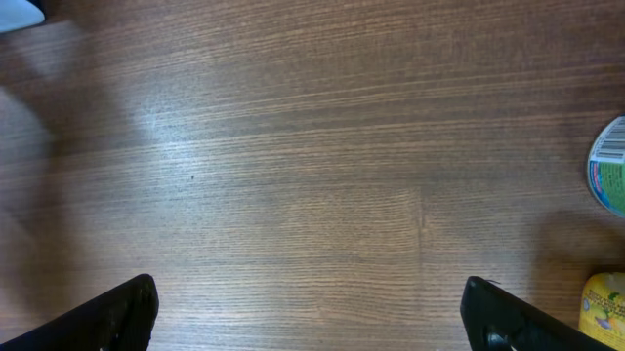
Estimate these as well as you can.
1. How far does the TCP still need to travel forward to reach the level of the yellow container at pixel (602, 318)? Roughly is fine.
2 in.
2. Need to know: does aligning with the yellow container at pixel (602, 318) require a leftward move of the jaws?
Nope.
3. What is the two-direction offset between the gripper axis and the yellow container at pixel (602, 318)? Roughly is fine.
Right: 7 in / down: 3 in.
